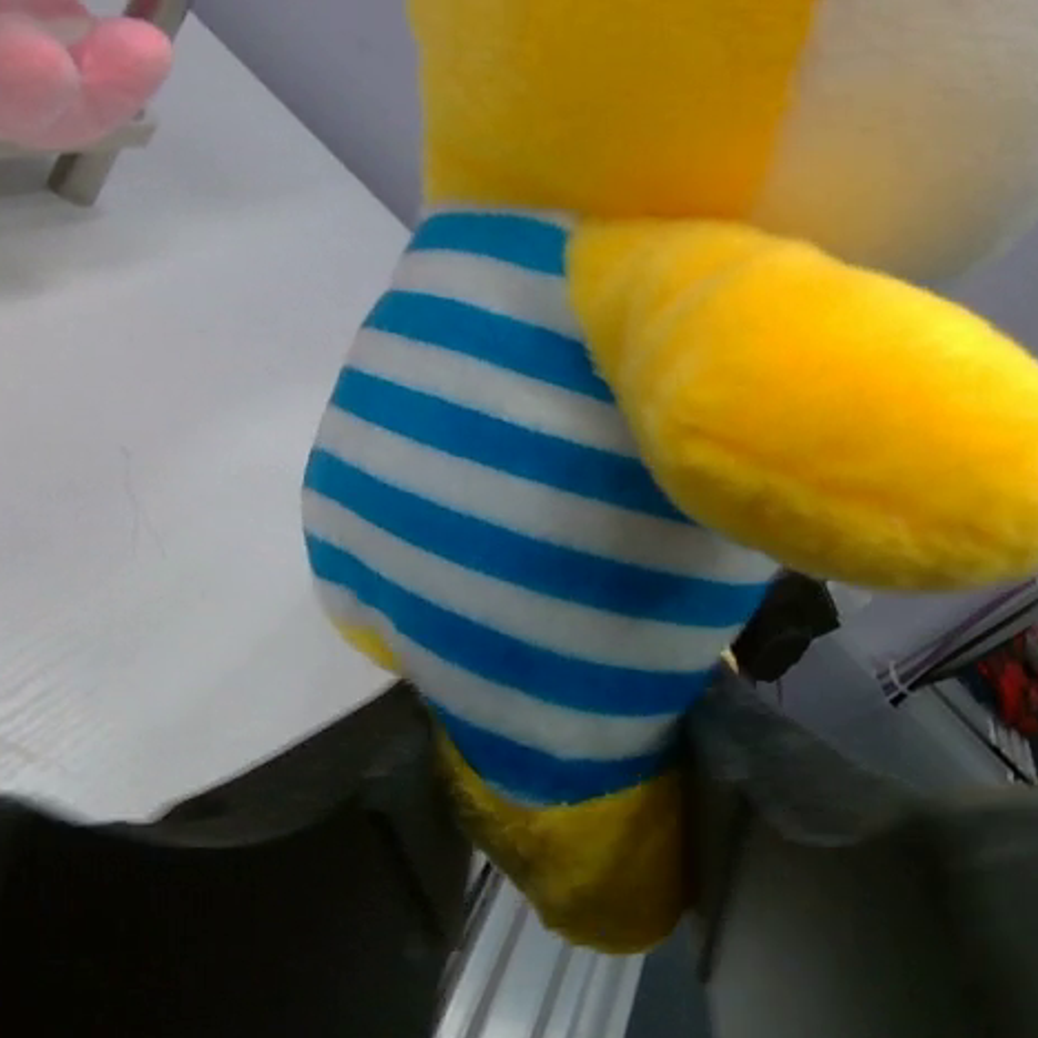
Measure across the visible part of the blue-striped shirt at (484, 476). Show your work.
Actual size ~ 6.6 cm
Endpoints: (379, 301), (660, 769)
Apparent size = sqrt((660 - 379)**2 + (769 - 301)**2) = 546 px
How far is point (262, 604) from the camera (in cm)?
41.9
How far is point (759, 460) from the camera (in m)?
0.069
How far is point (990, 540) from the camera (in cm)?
6.4
